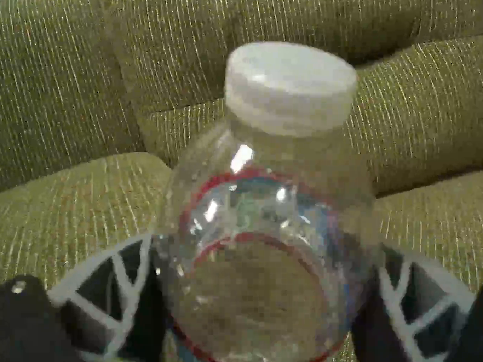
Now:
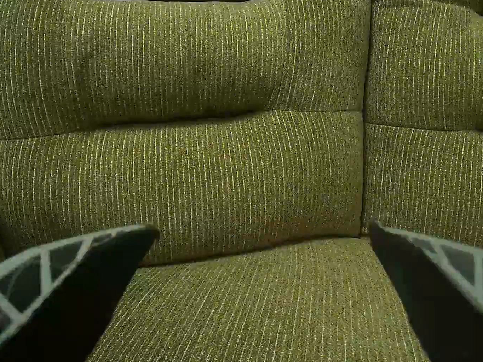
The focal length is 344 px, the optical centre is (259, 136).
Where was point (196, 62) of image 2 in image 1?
[335, 8]
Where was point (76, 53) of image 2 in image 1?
[224, 20]
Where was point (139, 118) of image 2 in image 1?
hidden
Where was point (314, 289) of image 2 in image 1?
out of view
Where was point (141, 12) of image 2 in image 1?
out of view
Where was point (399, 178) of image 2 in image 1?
out of view
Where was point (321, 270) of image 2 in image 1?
out of view
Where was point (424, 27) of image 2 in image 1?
out of view
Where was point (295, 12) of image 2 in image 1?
out of view
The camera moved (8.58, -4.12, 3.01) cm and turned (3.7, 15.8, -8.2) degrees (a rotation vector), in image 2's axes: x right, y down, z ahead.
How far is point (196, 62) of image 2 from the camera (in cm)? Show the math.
In image 1: (335, 8)
Lens distortion: small
With the camera's turn undone = (335, 8) rotated by (-3.7, -15.8, 8.2) degrees = (254, 41)
Shift in x = 254 − 196 = 58 px
Pixels from centre = 254 − 259 = -5 px
Depth = (focal length × move right − pixels from centre × move ahead) ÷ shift = (344 × 8.58 − (-5) × 3.01) ÷ 58 = (2951.52 − (-15.05)) ÷ 58 = 2966.57 ÷ 58 = 51.1 cm
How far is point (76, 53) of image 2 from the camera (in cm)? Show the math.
In image 1: (224, 20)
Lens distortion: too large to triangulate
Depth by eye ≈ 45.8 cm
